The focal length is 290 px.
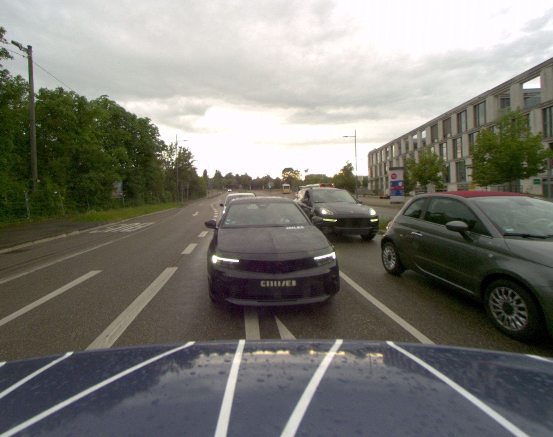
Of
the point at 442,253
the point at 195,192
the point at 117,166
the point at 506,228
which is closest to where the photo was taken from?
the point at 442,253

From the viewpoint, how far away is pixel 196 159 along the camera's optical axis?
63.5m

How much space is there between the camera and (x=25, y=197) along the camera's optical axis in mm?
15622

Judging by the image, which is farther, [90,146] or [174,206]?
[174,206]

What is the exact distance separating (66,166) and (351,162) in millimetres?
40785

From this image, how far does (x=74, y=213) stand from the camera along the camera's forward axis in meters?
20.2

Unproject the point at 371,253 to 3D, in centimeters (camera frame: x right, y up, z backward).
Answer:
(244, -89, -810)

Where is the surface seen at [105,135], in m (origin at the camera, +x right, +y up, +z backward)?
(-18.45, 8.89, -28.21)

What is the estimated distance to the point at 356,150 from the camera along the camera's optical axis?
41475mm

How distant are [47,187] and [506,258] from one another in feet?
75.4

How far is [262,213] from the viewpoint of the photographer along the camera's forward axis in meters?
4.90

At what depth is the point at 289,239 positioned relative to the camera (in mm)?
4336

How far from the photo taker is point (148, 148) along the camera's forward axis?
34.4 m

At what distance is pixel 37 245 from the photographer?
9.90 meters

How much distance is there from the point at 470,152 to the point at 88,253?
74.5 ft

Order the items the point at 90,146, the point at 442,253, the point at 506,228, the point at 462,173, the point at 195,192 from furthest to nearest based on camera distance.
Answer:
the point at 195,192 → the point at 462,173 → the point at 90,146 → the point at 506,228 → the point at 442,253

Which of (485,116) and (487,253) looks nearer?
(487,253)

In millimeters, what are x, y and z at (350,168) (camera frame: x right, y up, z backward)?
(11739, 8384, -48708)

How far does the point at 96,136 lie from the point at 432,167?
32527 millimetres

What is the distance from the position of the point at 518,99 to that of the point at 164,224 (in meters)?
44.4

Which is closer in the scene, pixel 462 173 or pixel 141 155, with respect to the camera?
pixel 141 155

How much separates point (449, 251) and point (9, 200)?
19633 mm

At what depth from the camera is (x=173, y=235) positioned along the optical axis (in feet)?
38.5
